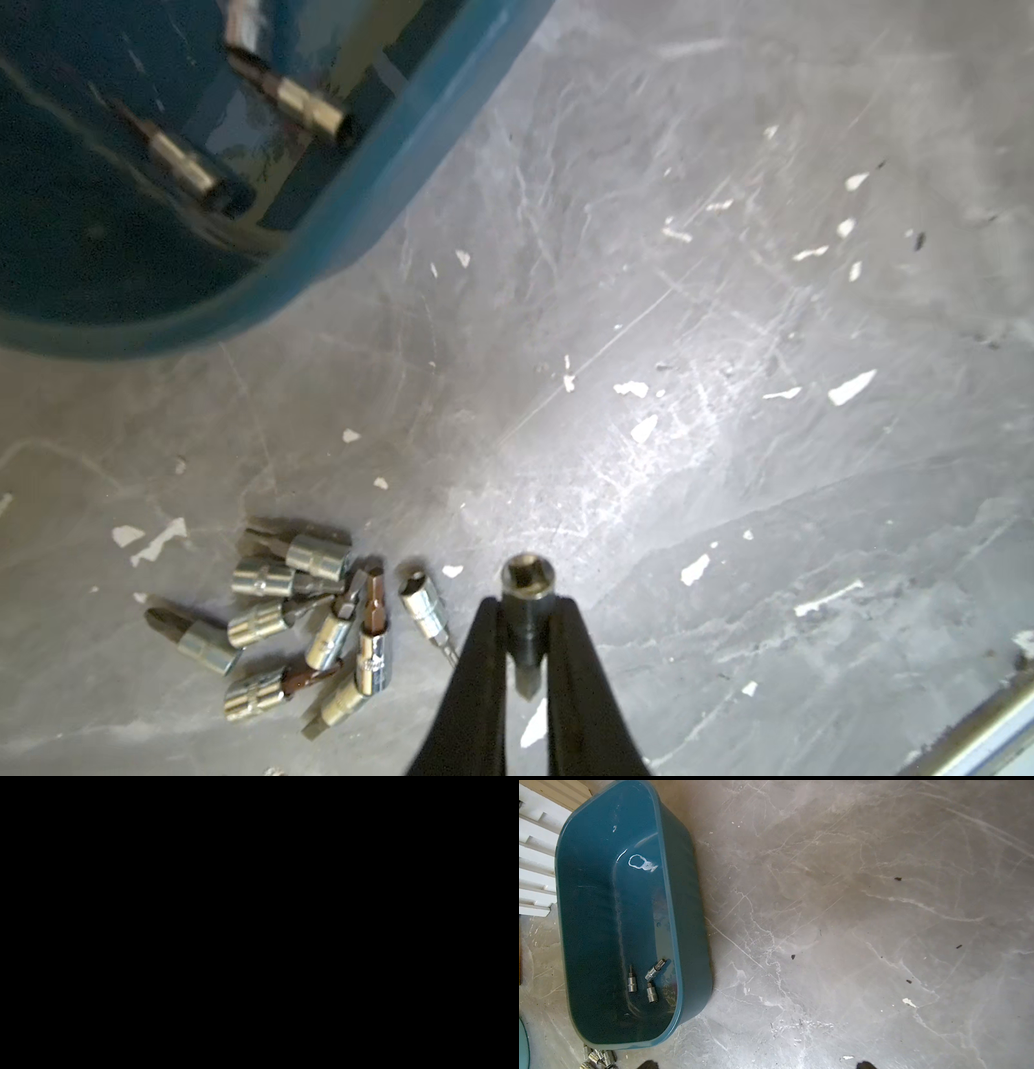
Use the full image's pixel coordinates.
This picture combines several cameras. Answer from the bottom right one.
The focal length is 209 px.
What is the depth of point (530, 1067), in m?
0.390
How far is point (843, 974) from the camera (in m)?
0.192
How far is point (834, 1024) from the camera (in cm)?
19.5
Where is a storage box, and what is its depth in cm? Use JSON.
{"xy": [590, 895], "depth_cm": 27.3}
